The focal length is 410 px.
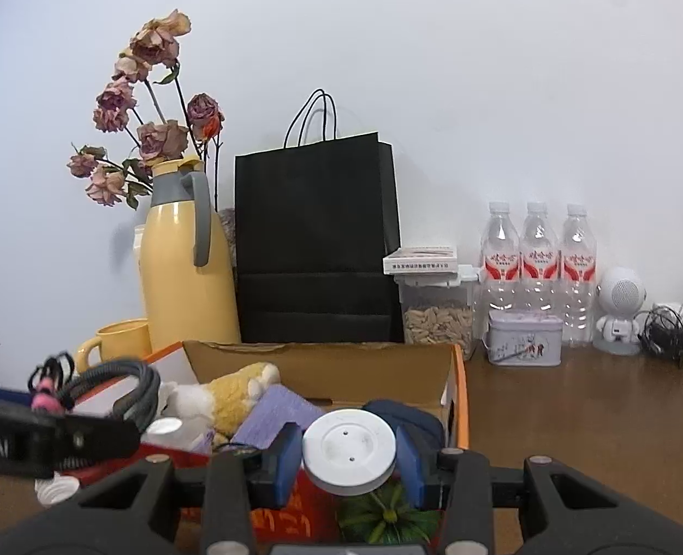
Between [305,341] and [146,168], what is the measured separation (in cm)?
37.8

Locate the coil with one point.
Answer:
[141, 390]

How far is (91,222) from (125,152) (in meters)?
0.21

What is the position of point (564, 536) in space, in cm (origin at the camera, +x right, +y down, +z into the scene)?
(3.7, 4.1, 4.9)

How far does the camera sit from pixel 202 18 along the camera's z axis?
2.398 ft

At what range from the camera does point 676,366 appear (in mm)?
437

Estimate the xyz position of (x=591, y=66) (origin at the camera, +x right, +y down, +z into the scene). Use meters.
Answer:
(0.415, -0.379, 0.529)

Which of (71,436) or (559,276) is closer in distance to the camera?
(71,436)

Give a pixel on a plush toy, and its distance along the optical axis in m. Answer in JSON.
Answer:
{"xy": [234, 396], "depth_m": 0.346}

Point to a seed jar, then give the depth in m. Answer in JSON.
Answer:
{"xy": [439, 314], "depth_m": 0.541}

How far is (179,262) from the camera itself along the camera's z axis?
51.7 centimetres

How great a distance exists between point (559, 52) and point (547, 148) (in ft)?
0.61

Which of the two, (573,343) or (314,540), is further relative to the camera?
(573,343)

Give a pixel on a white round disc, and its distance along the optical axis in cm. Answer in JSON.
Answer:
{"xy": [351, 448], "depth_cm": 11.7}

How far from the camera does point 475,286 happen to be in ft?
1.71

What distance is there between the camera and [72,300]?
0.97 m

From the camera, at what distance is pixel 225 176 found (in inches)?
29.93

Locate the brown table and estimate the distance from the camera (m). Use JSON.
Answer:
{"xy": [594, 407], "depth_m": 0.361}

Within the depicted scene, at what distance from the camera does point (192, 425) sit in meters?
0.30

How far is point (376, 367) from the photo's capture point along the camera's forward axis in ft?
1.35

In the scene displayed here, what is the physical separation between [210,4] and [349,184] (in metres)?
0.59
